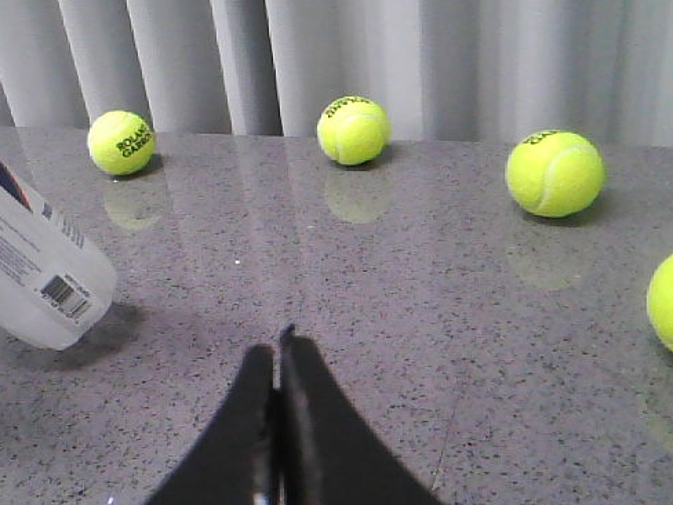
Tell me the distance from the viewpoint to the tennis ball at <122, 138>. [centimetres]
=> 69.2 centimetres.
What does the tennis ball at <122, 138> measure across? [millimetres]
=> I'd put it at 67 millimetres.
